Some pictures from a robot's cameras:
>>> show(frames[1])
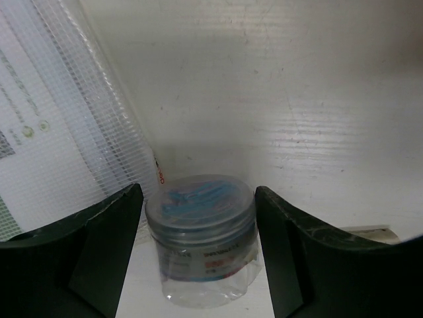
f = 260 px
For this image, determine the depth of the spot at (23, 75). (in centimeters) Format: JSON {"estimate_cm": 14.7}
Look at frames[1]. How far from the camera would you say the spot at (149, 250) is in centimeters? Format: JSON {"estimate_cm": 19.5}
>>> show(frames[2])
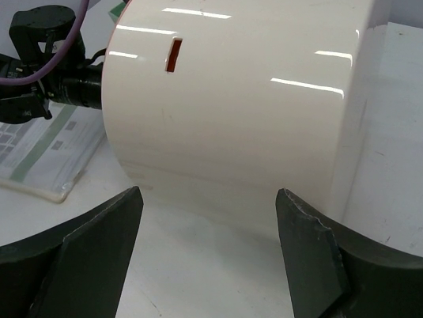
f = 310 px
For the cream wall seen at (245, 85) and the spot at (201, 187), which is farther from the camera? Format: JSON {"estimate": "spot at (201, 187)"}
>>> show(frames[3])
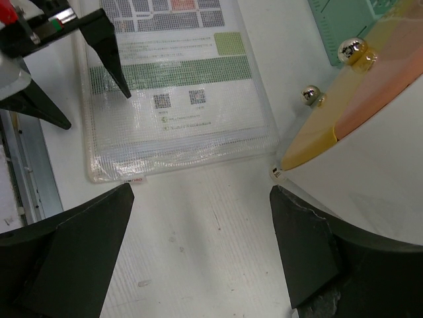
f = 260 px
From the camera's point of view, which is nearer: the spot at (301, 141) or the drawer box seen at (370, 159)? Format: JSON {"estimate": "drawer box seen at (370, 159)"}
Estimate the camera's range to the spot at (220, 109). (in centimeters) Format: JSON {"estimate_cm": 34.1}
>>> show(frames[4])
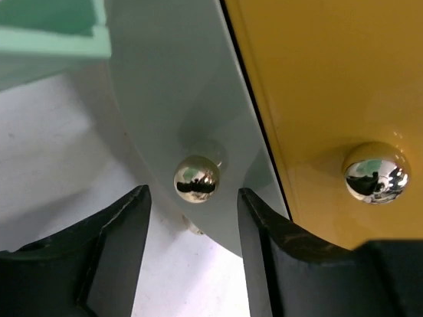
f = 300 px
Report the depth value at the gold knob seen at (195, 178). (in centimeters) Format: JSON {"estimate_cm": 13.5}
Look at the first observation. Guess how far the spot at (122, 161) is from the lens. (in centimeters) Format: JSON {"estimate_cm": 16.4}
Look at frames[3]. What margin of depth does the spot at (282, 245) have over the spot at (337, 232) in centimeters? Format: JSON {"estimate_cm": 4.7}
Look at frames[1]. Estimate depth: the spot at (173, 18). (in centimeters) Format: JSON {"estimate_cm": 13.5}
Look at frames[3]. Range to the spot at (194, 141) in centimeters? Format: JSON {"estimate_cm": 32.4}
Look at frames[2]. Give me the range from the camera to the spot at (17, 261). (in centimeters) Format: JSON {"estimate_cm": 6.3}
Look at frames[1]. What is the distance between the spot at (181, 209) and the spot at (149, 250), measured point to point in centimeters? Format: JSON {"estimate_cm": 8.6}
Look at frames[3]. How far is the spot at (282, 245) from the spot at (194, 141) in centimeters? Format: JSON {"estimate_cm": 21.5}
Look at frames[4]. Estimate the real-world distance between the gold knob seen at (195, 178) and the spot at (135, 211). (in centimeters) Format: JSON {"estimate_cm": 3.1}
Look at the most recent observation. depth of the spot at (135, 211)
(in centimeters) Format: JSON {"estimate_cm": 11.9}
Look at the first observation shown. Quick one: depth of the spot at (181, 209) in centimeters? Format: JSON {"estimate_cm": 12.7}
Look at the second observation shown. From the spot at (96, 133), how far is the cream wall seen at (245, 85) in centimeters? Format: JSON {"estimate_cm": 44.6}
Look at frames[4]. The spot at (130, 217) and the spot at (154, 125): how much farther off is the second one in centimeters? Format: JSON {"estimate_cm": 3.8}
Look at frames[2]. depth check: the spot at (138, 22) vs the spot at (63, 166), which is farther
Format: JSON {"estimate": "spot at (63, 166)"}
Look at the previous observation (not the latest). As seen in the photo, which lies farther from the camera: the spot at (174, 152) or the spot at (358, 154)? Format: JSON {"estimate": "spot at (174, 152)"}
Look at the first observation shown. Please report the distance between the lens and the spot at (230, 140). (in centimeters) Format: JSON {"estimate_cm": 15.9}
